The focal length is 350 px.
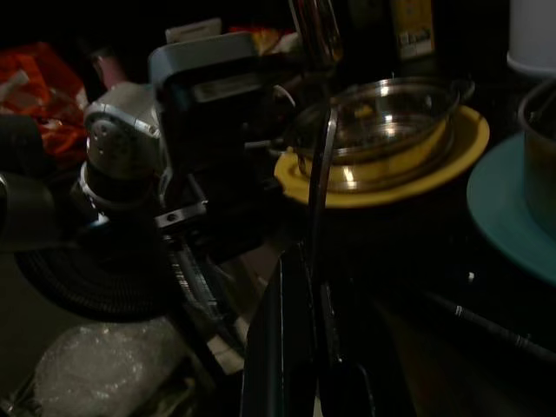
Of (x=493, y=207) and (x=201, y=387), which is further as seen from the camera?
(x=201, y=387)

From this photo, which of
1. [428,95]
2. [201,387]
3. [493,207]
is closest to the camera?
[493,207]

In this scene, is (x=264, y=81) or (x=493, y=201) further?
(x=493, y=201)

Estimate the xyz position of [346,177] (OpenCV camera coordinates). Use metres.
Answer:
(0.060, -0.021, 0.304)

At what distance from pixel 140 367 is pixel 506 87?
0.91m

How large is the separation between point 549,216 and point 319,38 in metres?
0.52

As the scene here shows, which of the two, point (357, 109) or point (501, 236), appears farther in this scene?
point (357, 109)

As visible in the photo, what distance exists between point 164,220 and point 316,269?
13.4 cm

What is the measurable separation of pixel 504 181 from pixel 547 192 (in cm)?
4.8

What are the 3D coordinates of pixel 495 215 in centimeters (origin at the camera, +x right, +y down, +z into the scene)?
(14.1, 0.9, 22.4)

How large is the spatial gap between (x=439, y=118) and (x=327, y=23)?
1.319 feet

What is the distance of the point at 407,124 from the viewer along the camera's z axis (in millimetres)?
372

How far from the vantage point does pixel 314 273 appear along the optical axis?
8.4 centimetres

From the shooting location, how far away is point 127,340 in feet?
2.73

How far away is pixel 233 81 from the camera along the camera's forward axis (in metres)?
0.17

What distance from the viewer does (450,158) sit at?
0.986ft

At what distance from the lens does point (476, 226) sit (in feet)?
0.78

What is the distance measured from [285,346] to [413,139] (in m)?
0.25

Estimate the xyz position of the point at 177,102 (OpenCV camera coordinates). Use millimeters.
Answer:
(-46, -46, 162)

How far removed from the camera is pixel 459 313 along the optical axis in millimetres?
191

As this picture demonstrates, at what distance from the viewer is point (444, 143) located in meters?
0.30

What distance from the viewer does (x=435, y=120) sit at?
0.28 meters

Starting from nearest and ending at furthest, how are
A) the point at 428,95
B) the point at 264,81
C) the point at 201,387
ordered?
the point at 264,81
the point at 428,95
the point at 201,387
